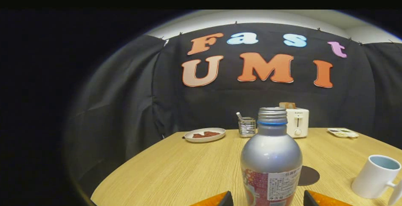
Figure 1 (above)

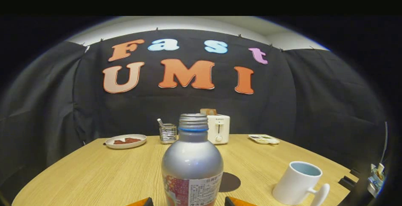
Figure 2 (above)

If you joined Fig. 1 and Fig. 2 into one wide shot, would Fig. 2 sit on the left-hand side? no
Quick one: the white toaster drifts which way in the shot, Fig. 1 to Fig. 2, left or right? left
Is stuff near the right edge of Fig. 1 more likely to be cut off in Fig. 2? no
